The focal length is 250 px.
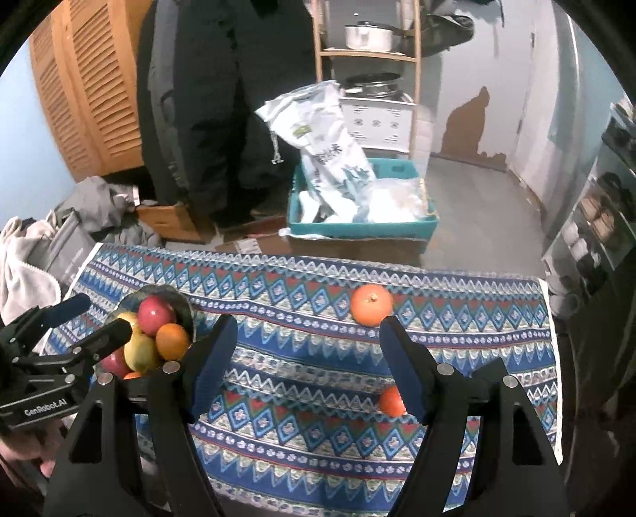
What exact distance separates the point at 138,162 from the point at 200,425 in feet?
2.85

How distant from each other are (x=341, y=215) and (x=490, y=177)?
1.40m

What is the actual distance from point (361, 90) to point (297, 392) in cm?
82.0

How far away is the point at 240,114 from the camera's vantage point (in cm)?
51.8

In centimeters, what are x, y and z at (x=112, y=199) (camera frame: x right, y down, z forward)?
(-77.5, -22.8, 72.5)

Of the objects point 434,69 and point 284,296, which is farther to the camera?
point 434,69

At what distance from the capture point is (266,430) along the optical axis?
261mm

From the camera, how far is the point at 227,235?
87.6 cm

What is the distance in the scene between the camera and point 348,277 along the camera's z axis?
40.5 cm

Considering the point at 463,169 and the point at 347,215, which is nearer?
the point at 347,215

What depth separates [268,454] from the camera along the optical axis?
0.790ft

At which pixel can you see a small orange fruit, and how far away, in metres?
(390, 400), 0.260 metres

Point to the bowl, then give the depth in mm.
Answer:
(186,313), 373 mm

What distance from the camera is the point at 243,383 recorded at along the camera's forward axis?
0.988 feet

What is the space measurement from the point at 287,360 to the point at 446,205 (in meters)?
1.14

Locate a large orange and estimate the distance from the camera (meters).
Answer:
(371, 304), 0.332 meters

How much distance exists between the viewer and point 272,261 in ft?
1.40

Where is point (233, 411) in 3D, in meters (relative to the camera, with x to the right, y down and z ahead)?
(-0.101, 0.208, 0.275)

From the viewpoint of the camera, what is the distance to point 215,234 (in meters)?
1.04

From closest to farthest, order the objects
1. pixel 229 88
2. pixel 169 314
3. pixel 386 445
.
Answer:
pixel 386 445 < pixel 169 314 < pixel 229 88
